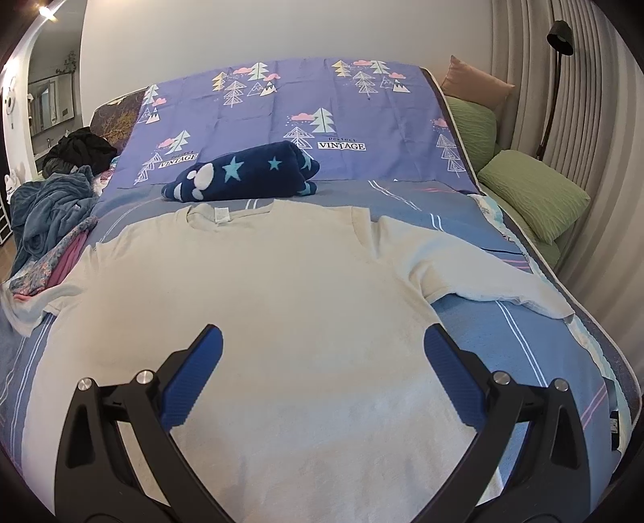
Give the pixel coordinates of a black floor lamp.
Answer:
(557,60)

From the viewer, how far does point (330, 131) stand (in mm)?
819

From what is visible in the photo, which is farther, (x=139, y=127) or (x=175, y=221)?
(x=139, y=127)

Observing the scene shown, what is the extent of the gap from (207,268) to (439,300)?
26.3cm

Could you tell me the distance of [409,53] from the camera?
0.938 metres

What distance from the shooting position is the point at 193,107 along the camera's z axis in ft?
2.854

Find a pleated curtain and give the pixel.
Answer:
(595, 120)

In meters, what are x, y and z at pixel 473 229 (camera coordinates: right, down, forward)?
(0.289, -0.050, 0.413)

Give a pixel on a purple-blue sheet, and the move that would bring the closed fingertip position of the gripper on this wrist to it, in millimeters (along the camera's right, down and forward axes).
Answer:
(281, 104), offset (-165, -642, 724)

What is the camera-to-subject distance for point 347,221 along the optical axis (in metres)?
0.344

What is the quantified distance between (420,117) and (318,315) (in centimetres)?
101.8

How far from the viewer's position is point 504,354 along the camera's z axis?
19.1 cm

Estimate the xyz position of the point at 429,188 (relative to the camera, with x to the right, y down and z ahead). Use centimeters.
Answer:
(30.8, -19.4, 65.1)

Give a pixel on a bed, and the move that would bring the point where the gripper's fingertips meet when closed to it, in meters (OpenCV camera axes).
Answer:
(475, 225), offset (0.315, -0.099, 0.314)

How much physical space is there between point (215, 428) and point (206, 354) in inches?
3.61

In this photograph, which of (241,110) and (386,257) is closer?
(386,257)

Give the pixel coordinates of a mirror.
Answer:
(50, 100)

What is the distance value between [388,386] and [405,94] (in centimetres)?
116.1

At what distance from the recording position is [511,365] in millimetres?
180

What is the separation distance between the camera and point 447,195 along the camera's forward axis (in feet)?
1.905

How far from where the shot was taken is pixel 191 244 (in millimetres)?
299

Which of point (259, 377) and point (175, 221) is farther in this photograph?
point (175, 221)
